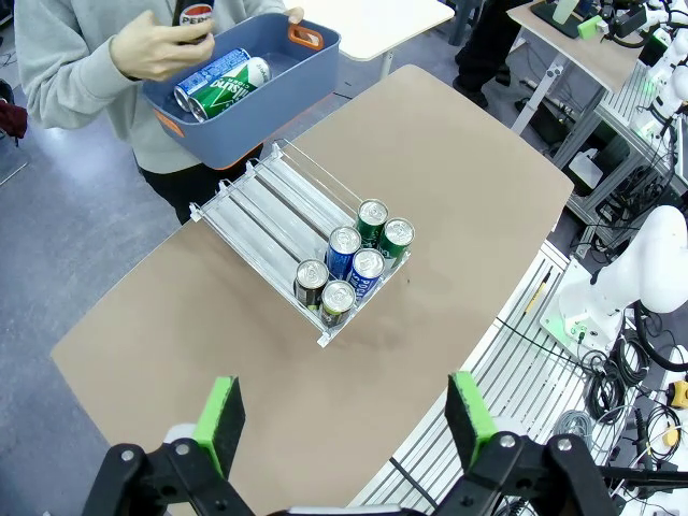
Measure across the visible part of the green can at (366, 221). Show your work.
True size: about 4.3 cm
Endpoints: (357, 219), (382, 227)
Size in pixels = sqrt((382 - 357)^2 + (227 - 219)^2) = 26 px
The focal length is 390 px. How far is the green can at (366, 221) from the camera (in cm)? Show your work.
Distance from the camera = focal length * true size / size in pixels = 390 * 4.3 / 26 = 64.5 cm
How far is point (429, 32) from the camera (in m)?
2.587
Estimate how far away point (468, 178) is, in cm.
88.0
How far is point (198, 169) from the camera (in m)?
0.833
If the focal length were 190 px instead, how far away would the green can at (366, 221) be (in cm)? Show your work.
Distance from the camera = focal length * true size / size in pixels = 190 * 4.3 / 26 = 31.4 cm
